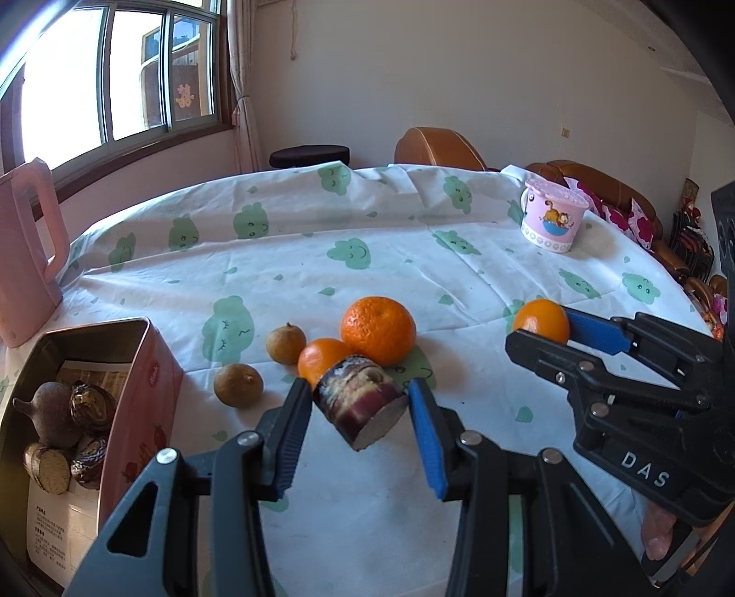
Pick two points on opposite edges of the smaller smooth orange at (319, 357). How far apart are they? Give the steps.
Physical size ≈ 3.0 cm
Endpoints: (298, 376), (339, 340)
Apparent size = √((339 - 298)² + (376 - 340)²) = 55 px
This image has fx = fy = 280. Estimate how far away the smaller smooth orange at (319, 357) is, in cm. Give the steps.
Distance from the camera = focal length × physical size / apparent size = 280 × 3.0 / 55 = 15.3 cm
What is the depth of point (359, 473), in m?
0.123
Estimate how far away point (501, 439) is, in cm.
13.5
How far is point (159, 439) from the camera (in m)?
0.115
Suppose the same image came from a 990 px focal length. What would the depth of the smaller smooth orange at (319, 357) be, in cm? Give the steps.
Distance from the camera = focal length × physical size / apparent size = 990 × 3.0 / 55 = 54.0 cm
